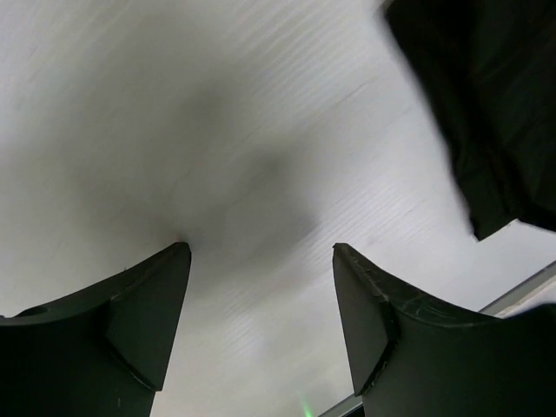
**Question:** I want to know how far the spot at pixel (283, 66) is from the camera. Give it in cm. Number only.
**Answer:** 11.2

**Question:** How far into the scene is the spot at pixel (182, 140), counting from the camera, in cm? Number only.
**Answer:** 11.7

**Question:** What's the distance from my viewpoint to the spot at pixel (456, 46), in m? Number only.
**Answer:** 0.124

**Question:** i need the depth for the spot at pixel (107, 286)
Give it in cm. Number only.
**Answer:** 9.5

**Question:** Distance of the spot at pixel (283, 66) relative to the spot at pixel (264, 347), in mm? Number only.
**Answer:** 178

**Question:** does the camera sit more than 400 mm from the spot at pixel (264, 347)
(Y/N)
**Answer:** N

